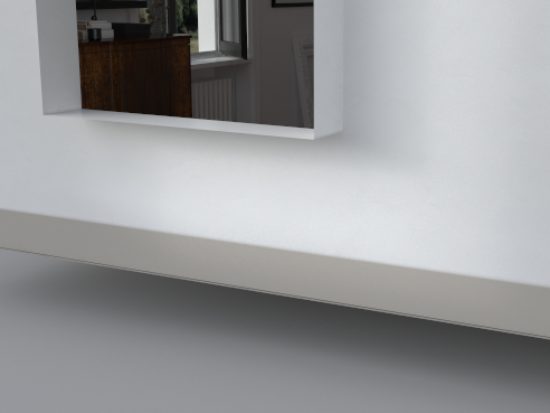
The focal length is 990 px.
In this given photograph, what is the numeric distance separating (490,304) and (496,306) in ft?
0.11

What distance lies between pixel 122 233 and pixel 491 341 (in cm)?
219

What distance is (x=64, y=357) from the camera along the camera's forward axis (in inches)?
217

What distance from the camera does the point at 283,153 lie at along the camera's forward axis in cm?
509

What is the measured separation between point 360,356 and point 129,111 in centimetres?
231

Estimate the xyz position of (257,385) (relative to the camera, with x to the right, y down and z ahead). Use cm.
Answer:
(-9, 91, 506)

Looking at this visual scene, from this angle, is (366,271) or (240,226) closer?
(366,271)

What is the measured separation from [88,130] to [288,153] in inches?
50.6

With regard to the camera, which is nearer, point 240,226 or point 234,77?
point 240,226

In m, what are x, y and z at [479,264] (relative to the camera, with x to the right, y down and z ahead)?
(0.97, 0.28, 4.65)

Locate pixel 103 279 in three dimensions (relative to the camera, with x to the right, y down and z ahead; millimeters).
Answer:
(-1154, 495, 6907)

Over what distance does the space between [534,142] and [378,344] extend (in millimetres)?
1709

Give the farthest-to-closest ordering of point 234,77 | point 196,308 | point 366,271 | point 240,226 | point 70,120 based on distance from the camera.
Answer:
point 234,77 → point 196,308 → point 70,120 → point 240,226 → point 366,271

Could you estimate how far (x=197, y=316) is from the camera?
6.12m

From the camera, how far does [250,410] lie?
478 centimetres

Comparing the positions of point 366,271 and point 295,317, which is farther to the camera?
point 295,317

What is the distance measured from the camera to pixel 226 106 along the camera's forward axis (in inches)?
354

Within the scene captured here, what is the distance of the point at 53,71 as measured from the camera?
5477 millimetres

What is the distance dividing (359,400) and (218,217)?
4.11ft

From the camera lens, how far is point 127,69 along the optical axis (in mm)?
6505

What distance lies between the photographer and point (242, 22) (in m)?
8.34

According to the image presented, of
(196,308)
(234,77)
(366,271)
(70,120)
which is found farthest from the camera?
(234,77)

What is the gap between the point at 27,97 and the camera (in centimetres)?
589
